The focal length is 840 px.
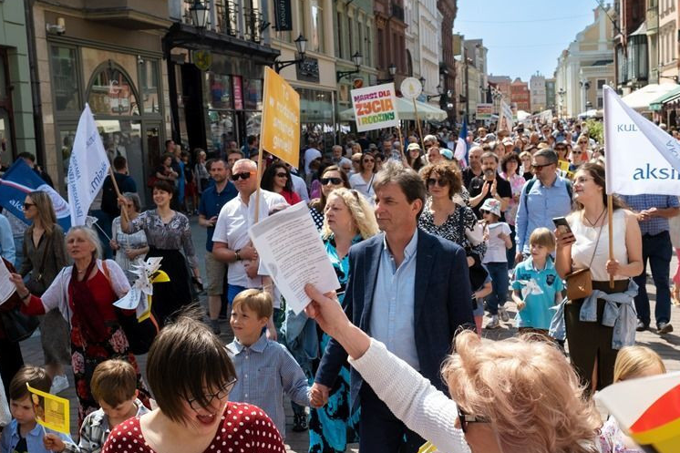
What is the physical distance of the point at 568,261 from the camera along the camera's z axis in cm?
559

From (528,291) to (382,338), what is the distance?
11.7ft

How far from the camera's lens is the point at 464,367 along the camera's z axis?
7.07 ft

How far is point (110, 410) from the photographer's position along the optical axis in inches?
155

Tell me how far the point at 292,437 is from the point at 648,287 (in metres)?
6.63

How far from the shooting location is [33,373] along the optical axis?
4.14 metres

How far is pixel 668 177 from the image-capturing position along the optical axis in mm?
5183

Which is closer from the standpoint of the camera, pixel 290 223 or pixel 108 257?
pixel 290 223

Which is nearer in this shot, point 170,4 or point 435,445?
point 435,445

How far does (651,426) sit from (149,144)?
1952cm

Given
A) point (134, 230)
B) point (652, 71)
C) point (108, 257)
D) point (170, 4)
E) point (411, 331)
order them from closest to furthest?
point (411, 331), point (134, 230), point (108, 257), point (170, 4), point (652, 71)

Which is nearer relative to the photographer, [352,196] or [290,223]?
[290,223]

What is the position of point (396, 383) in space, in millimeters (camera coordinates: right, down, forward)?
(180, 495, 2632)

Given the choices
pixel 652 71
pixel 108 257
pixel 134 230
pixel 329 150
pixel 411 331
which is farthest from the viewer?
pixel 652 71

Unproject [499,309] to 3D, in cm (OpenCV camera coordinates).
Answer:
(181, 95, 954)

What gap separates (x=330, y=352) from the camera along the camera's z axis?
4.18m

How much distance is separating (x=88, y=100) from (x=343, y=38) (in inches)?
963

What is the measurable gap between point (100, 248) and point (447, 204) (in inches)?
99.2

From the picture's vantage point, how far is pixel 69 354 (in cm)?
691

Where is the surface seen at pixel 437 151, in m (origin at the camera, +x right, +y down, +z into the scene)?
(1.51, -1.16, 13.06)

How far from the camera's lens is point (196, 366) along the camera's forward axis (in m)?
2.44

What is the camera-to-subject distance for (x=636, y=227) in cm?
548

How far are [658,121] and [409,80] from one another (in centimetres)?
4184
